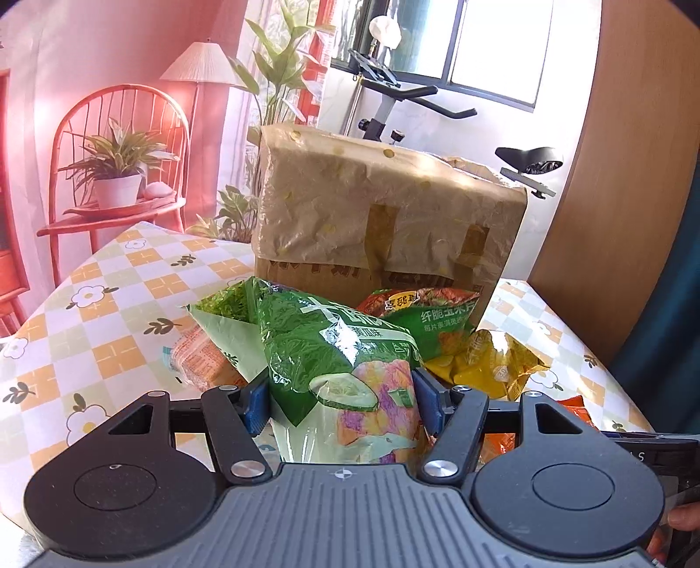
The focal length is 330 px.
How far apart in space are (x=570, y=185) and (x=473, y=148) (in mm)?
756

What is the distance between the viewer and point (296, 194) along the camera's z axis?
0.30 meters

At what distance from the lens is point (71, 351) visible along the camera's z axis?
27.3cm

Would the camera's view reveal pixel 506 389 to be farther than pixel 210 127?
No

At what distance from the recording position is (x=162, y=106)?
2.118ft

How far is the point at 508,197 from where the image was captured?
12.30 inches

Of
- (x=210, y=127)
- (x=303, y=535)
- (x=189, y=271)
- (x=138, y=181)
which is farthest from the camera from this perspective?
(x=210, y=127)

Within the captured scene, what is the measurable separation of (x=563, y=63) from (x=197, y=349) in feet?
4.90

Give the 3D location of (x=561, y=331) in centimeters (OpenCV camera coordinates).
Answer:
(40.3, 6.6, 51.5)

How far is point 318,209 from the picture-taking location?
1.010 ft

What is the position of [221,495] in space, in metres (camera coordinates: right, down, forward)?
(-0.024, 0.039, 0.052)

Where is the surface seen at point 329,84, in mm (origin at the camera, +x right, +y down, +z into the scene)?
(-80, -1031, 1351)

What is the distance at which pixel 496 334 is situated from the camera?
0.33 metres

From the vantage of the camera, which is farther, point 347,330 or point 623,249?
point 623,249

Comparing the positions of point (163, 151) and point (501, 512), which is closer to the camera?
point (501, 512)

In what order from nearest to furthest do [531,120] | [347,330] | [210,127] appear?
[347,330] → [210,127] → [531,120]

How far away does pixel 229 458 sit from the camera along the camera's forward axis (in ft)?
0.20

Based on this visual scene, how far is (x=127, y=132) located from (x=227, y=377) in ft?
2.45

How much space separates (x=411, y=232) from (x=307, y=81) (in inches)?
36.53

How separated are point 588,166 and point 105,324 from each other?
35.32 inches

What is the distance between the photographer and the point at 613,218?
503 mm

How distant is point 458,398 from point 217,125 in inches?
38.25

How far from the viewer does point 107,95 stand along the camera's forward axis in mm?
512
